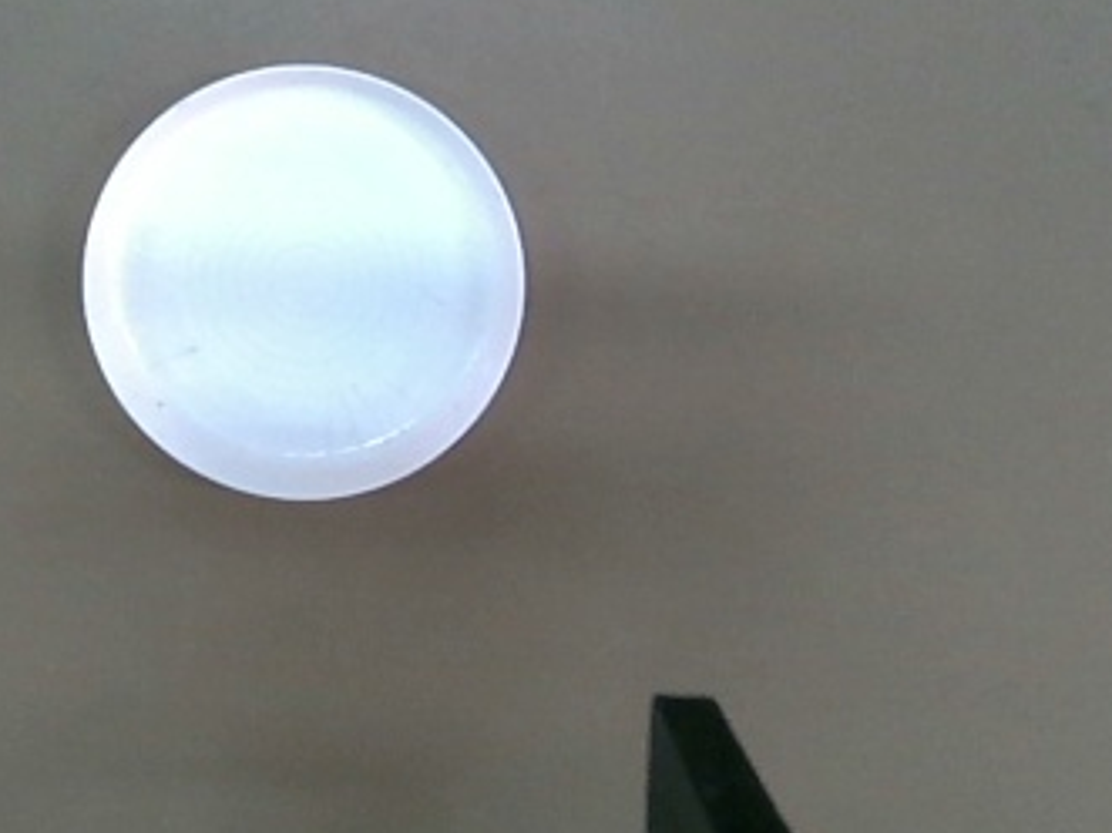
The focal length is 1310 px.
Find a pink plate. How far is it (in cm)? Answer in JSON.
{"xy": [304, 283], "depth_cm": 55.2}
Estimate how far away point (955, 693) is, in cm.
58.2
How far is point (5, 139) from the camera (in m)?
0.55
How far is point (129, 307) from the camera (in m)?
0.55
